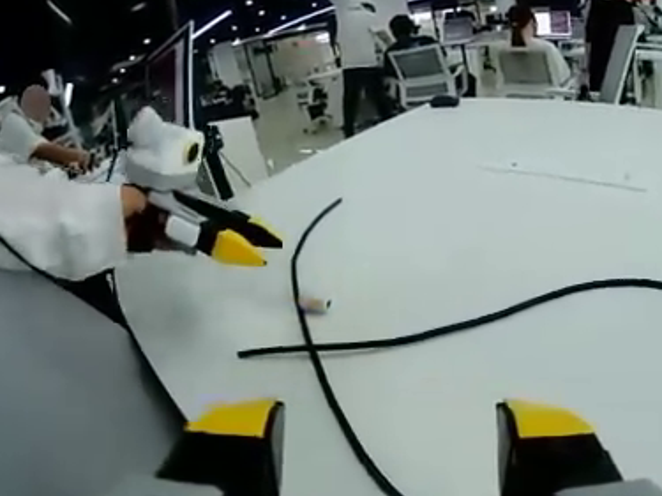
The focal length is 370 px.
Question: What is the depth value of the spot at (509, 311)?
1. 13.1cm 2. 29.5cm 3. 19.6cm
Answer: 2

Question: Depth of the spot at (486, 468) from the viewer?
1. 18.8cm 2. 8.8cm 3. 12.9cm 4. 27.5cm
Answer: 1

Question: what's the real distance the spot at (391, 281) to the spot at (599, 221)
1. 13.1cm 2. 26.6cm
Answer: 2

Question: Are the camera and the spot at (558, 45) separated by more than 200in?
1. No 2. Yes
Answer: 1

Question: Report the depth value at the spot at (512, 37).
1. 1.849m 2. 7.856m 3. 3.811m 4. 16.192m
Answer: 1

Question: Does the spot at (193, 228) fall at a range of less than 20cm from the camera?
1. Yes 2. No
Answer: 2

